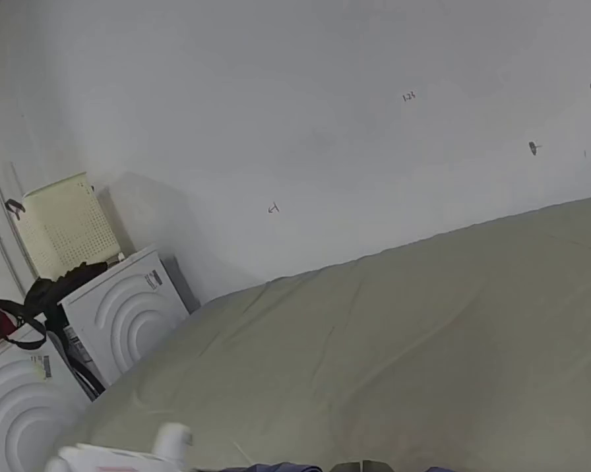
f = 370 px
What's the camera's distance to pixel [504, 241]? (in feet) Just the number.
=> 2.8
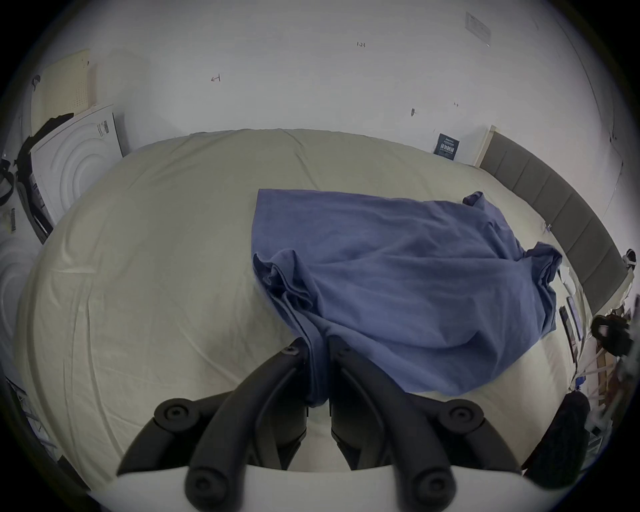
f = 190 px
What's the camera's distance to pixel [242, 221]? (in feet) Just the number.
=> 0.8
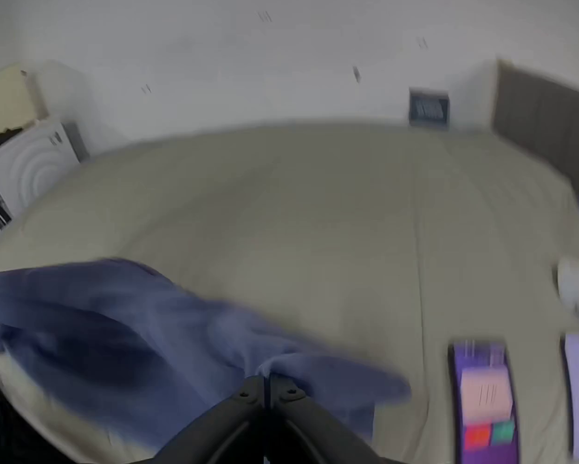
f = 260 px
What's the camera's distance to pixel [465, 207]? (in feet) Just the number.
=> 1.4
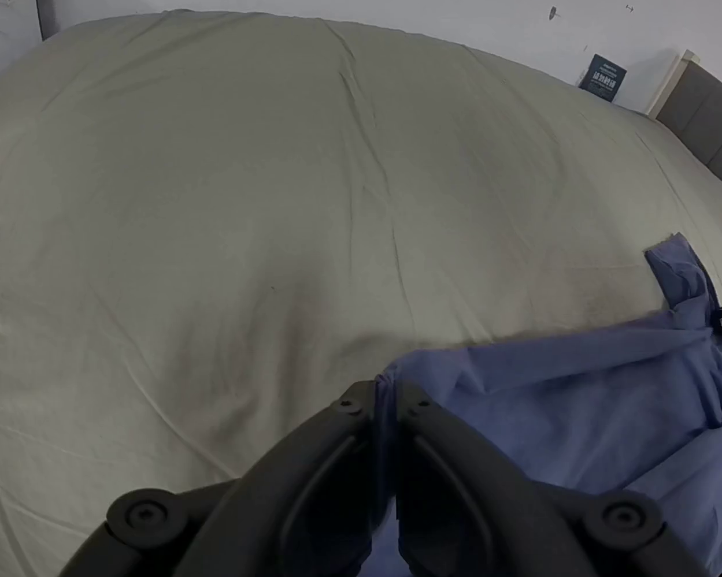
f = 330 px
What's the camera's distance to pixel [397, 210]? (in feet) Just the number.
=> 0.9
